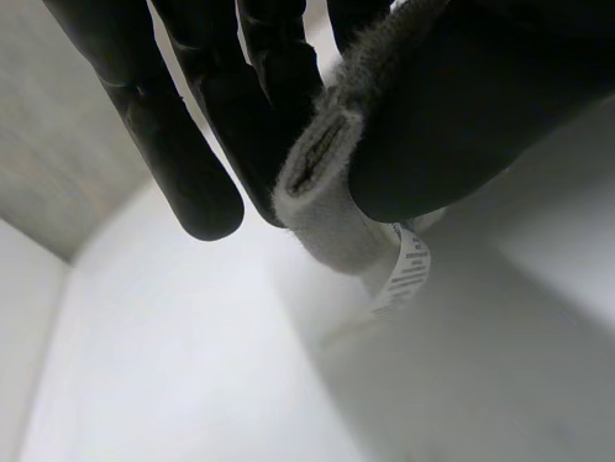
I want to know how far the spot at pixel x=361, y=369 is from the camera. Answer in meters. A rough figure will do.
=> 0.22m
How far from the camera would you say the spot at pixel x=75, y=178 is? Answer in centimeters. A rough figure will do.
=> 63cm
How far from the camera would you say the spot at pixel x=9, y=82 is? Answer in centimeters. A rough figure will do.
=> 57cm
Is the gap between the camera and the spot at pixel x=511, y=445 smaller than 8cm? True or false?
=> False
